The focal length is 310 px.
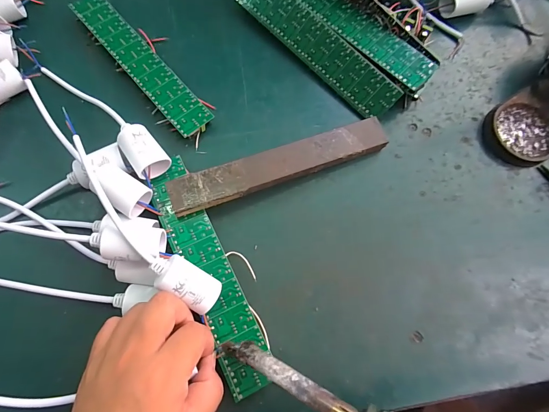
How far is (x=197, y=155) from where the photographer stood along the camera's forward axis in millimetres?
298

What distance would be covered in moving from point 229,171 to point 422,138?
19.9cm

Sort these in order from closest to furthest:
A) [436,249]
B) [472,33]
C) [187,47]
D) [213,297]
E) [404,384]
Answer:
[213,297]
[404,384]
[436,249]
[187,47]
[472,33]

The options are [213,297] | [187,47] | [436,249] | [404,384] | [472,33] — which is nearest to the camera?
[213,297]

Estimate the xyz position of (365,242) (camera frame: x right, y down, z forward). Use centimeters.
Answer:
(8.2, 3.3, 29.7)

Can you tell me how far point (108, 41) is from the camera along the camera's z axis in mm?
304

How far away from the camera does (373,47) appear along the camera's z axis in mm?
314

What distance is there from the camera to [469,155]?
1.070 feet

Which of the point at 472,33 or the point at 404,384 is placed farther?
the point at 472,33

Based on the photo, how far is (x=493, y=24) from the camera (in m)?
0.37

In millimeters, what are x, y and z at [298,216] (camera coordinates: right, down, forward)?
(21, 10, 292)

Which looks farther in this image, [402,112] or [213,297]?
[402,112]

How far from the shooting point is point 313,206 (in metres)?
0.30

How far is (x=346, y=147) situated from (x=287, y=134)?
0.06m

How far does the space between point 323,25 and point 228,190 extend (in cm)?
19.7

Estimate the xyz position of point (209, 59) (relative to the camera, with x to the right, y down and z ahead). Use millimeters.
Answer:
(-71, -158, 330)

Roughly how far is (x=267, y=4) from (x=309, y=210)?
22.3 cm

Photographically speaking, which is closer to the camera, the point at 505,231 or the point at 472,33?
the point at 505,231

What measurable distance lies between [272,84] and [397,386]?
0.979 ft

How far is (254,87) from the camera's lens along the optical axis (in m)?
0.33

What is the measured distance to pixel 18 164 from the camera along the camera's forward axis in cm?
31.2

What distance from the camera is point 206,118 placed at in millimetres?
294
